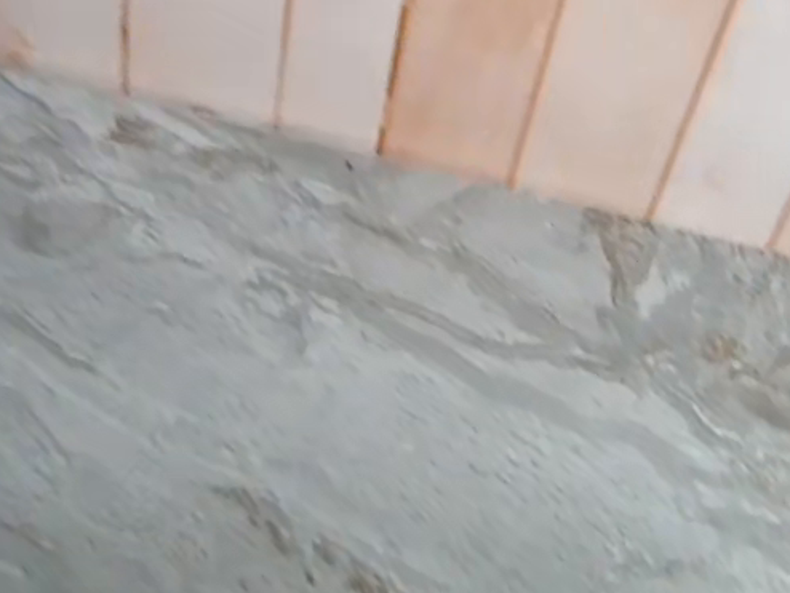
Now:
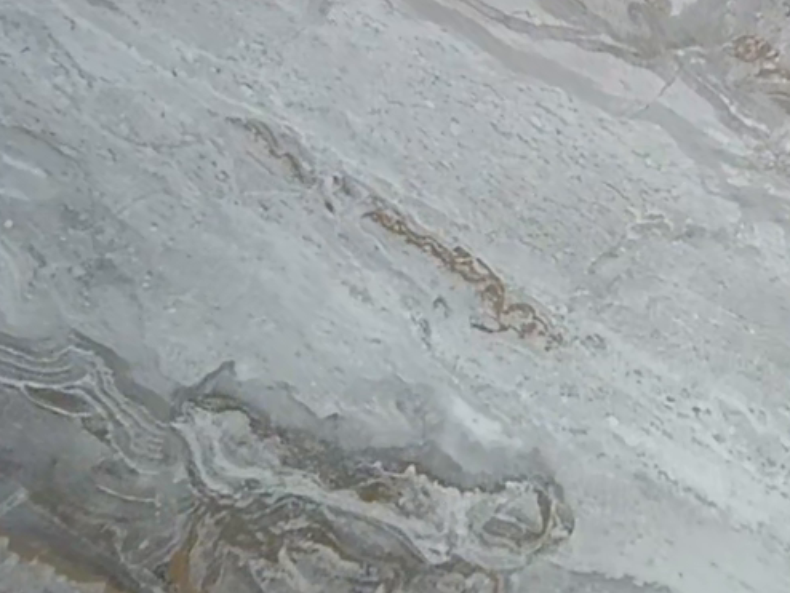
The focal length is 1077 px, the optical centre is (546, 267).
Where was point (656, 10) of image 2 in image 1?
[624, 314]
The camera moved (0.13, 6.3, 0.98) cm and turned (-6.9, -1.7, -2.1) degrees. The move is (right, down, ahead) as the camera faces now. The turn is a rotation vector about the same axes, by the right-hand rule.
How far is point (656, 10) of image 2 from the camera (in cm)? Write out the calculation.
In image 1: (624, 314)
Lens distortion: small, but non-square pixels can throw off triangulation
Estimated depth ≈ 43.6 cm
